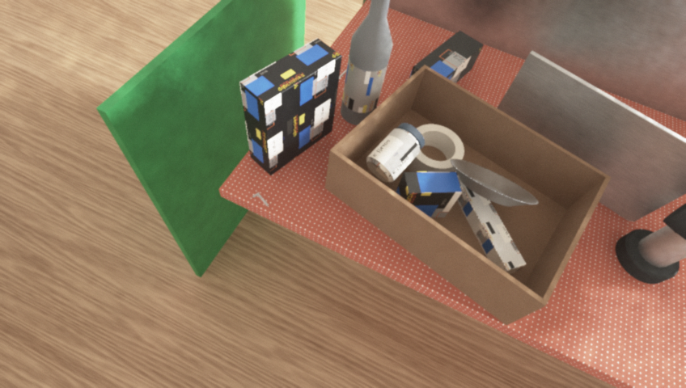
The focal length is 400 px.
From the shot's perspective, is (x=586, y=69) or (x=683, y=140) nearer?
(x=683, y=140)

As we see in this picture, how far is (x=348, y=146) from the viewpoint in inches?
27.70

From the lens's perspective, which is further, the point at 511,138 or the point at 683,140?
the point at 511,138

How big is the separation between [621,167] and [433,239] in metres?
0.397

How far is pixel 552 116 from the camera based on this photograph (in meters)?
0.753

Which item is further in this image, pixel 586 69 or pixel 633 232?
pixel 586 69

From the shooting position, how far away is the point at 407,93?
79.9 cm

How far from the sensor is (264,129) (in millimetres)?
656

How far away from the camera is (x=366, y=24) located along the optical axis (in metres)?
0.676

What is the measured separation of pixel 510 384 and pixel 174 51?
1375 mm

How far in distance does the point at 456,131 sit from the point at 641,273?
1.407 ft

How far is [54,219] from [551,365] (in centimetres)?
182.5

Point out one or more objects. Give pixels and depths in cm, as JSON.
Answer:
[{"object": "box", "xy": [290, 104], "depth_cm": 65.2}, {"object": "jar", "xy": [395, 152], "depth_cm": 70.6}, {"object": "plate", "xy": [493, 183], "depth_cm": 75.9}]

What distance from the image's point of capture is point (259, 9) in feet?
3.229

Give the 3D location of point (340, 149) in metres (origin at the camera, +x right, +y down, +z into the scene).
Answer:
(-0.005, -0.076, 0.680)

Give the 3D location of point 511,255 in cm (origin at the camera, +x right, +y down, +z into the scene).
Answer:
(29.3, 10.6, 68.8)

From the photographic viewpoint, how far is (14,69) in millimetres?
1769

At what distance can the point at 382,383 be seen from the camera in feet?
4.162
